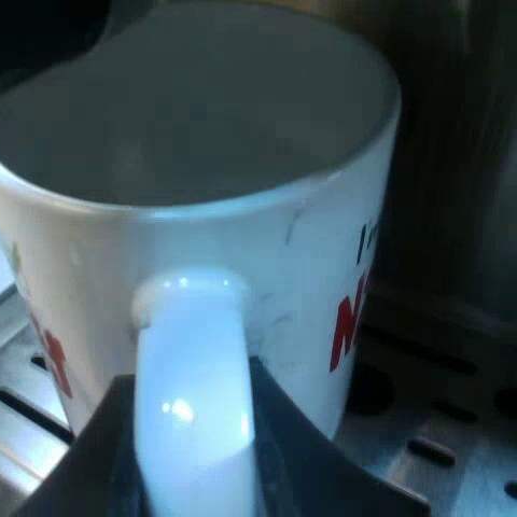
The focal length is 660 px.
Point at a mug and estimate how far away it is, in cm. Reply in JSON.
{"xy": [183, 215], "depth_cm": 10.1}
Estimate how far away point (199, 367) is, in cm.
9.5
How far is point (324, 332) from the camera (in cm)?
13.5
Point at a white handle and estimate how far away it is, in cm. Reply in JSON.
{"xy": [189, 366], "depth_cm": 9.5}
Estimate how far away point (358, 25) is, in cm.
16.5
